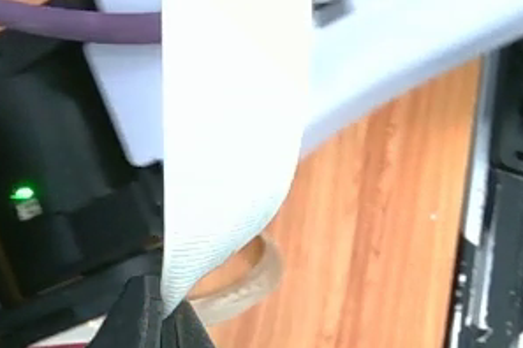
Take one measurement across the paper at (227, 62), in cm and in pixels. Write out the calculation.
Physical span: about 2.3 cm
Edges: (162, 61), (308, 64)
Apparent span = sqrt((308 - 162)^2 + (64 - 61)^2) = 146 px
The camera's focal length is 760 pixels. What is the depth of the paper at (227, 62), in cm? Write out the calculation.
Depth = focal length * physical span / apparent span = 760 * 2.3 / 146 = 12.0 cm
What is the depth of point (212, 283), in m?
0.42
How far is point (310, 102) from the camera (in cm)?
16.0
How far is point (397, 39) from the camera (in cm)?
15.0
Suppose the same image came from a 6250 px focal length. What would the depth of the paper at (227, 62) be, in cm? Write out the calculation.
Depth = focal length * physical span / apparent span = 6250 * 2.3 / 146 = 98.5 cm
